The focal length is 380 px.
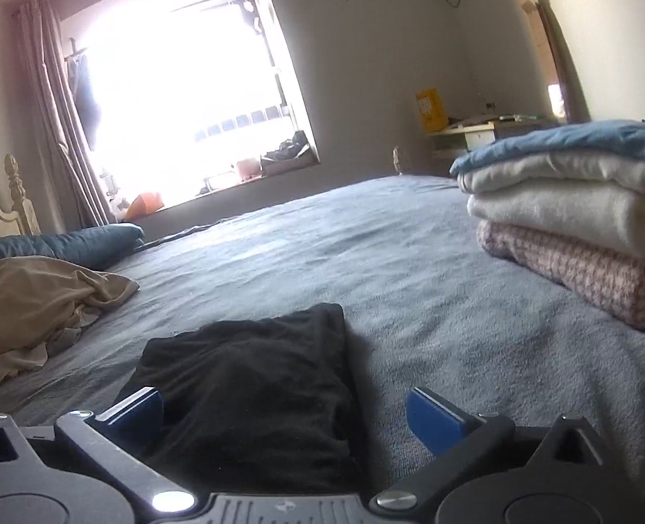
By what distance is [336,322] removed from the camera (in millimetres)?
353

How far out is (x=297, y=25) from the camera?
2.12 metres

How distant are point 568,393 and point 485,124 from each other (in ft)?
5.80

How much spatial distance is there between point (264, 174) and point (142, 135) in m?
1.06

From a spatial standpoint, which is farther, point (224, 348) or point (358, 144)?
point (358, 144)

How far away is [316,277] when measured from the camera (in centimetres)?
59.4

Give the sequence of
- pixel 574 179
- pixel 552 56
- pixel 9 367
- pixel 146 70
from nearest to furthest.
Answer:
pixel 574 179 < pixel 9 367 < pixel 552 56 < pixel 146 70

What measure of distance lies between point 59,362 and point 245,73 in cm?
271.3

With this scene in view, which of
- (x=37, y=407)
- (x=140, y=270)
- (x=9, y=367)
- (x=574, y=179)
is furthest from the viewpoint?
(x=140, y=270)

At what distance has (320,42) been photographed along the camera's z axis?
214.5 cm

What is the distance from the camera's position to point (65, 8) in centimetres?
183.7

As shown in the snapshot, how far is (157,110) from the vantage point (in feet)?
8.42

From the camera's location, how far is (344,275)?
21.57 inches

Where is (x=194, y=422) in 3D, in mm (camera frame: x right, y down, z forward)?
(-98, 123, 265)

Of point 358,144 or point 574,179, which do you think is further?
point 358,144

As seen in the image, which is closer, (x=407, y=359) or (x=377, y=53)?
(x=407, y=359)

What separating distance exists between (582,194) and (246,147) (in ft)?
9.18

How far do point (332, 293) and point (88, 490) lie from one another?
0.45 m

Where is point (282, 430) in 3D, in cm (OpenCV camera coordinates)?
(-2.5, 11.0, 23.4)

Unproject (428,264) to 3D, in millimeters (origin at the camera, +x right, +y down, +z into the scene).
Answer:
(143, 1, 503)

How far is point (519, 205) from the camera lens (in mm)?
356

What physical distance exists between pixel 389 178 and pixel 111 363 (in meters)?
1.41

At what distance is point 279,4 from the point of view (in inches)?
81.72
